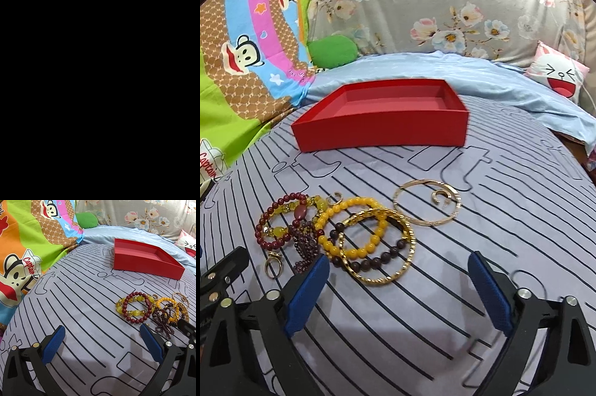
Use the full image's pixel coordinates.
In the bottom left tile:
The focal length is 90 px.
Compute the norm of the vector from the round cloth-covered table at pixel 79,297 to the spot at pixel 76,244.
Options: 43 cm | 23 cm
43 cm

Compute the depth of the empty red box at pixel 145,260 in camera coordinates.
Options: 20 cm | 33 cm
20 cm

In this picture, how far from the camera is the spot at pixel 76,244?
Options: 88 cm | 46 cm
46 cm

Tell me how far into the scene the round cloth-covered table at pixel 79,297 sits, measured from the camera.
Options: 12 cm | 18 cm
18 cm

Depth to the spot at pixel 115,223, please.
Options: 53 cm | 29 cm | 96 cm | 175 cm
96 cm

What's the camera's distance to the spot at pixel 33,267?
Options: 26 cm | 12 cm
26 cm

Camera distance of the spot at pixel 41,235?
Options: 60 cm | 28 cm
28 cm

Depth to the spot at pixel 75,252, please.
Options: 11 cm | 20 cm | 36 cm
36 cm

